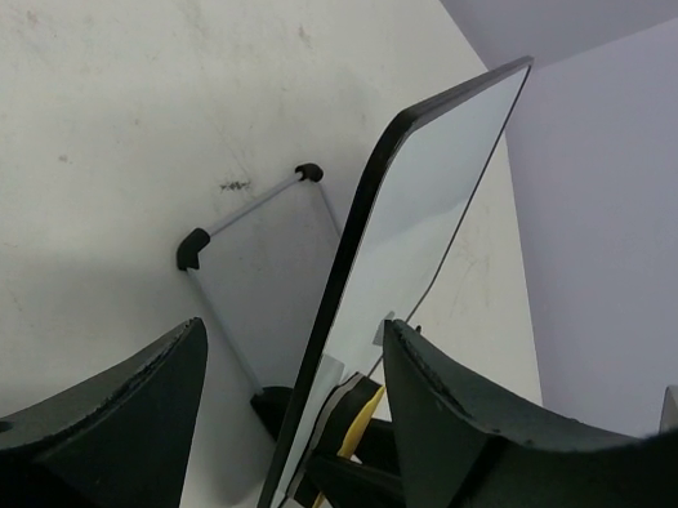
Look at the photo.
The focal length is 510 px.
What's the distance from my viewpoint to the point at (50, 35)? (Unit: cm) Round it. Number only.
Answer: 23
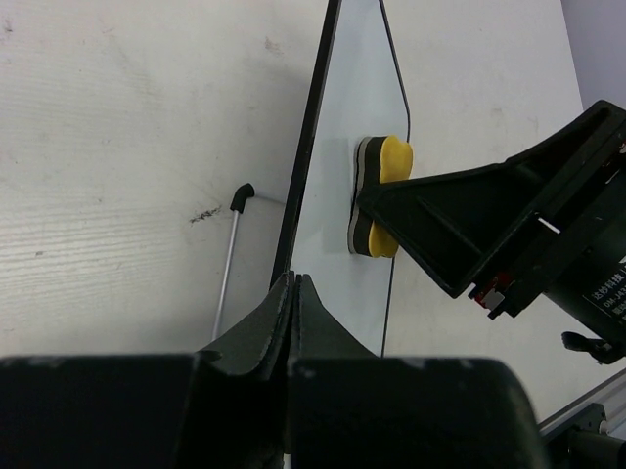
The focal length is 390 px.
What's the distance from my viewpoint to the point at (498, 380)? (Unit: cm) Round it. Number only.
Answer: 3
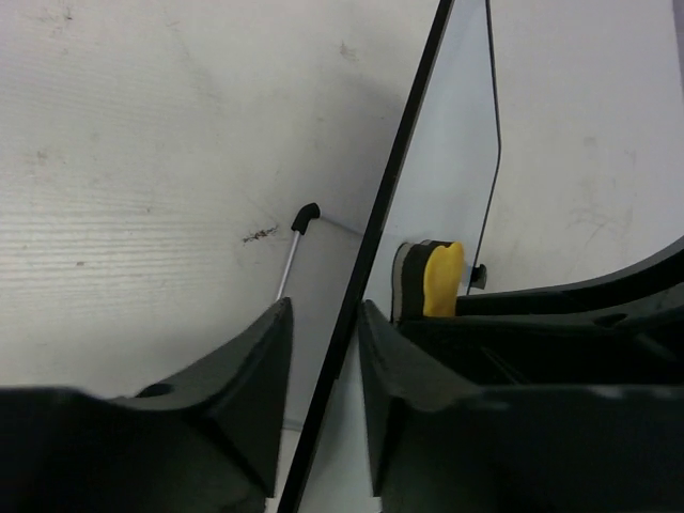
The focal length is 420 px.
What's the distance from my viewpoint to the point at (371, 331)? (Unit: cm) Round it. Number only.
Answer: 11
